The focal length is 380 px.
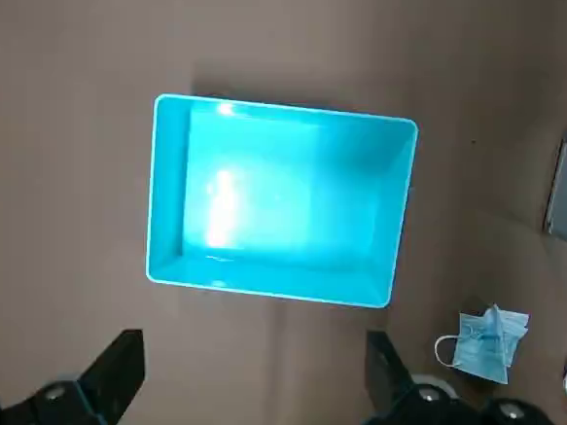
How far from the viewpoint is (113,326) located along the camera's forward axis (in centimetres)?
60.9

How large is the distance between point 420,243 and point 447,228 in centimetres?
4.7

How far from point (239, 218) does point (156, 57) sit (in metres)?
0.264

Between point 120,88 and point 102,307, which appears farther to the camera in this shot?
point 102,307

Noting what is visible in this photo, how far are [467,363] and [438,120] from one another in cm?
37.9

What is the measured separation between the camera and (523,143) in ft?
1.822

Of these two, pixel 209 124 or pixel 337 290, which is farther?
pixel 209 124

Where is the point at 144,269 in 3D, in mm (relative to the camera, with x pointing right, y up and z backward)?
(-221, -91, -594)

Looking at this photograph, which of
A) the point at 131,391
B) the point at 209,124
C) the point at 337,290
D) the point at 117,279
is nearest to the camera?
the point at 131,391

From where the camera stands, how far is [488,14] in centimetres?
52.9

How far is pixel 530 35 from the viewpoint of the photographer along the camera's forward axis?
1.746 feet

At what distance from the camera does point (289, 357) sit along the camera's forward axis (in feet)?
2.012

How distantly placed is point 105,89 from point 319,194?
35.4 cm

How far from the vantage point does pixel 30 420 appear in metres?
0.086

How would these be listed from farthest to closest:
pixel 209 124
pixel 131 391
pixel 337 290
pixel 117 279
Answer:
pixel 117 279 → pixel 209 124 → pixel 337 290 → pixel 131 391

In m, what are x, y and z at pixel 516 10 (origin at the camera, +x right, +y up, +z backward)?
(0.324, 0.281, -0.527)

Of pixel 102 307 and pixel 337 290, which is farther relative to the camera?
pixel 102 307

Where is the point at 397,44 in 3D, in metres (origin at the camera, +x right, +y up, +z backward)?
(0.161, 0.239, -0.536)

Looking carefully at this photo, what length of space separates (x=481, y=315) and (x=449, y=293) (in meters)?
0.065

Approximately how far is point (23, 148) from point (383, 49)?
557mm

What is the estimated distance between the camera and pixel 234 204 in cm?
57.6

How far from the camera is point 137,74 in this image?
54.7 centimetres

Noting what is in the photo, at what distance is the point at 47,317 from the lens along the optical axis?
0.609 metres
